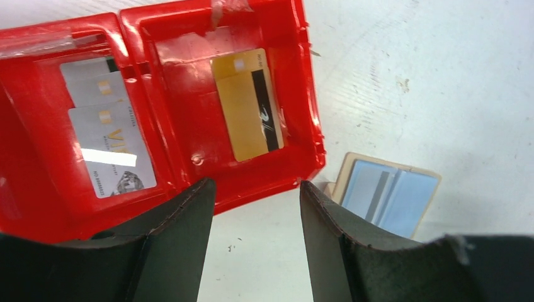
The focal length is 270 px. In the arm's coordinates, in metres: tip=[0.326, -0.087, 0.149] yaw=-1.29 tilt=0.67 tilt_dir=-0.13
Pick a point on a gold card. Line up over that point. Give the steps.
Gold card: at (242, 75)
Spot straight below the gripper: (221, 135)
Error right in the picture ≈ 0.023 m
Error up in the picture ≈ 0.059 m
Picture right, in the arm's axes = (cos(yaw), sin(yaw)) = (cos(-1.29), sin(-1.29)) = (0.277, -0.961)
Picture up, in the arm's axes = (-sin(yaw), cos(yaw)) = (0.961, 0.277)
Move = error right × picture right + error up × picture up = 0.023 × (0.277, -0.961) + 0.059 × (0.961, 0.277) = (0.063, -0.006) m
Goal = tip + move = (0.326, -0.087) + (0.063, -0.006) = (0.389, -0.093) m
Distance to move = √(0.063² + (-0.006)²) = 0.063 m
Lined up already (within 0.02 m)? 0.063 ≥ 0.02, so no
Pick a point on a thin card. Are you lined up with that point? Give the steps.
Thin card: at (104, 123)
Spot straight below the gripper: (221, 135)
Error right in the picture ≈ -0.103 m
Error up in the picture ≈ 0.019 m
Picture right, in the arm's axes = (cos(yaw), sin(yaw)) = (cos(-1.29), sin(-1.29)) = (0.277, -0.961)
Picture up, in the arm's axes = (-sin(yaw), cos(yaw)) = (0.961, 0.277)
Move = error right × picture right + error up × picture up = -0.103 × (0.277, -0.961) + 0.019 × (0.961, 0.277) = (-0.010, 0.104) m
Goal = tip + move = (0.326, -0.087) + (-0.010, 0.104) = (0.316, 0.017) m
Distance to move = √((-0.010)² + 0.104²) = 0.104 m
Lined up (within 0.02 m)? 0.104 ≥ 0.02, so no
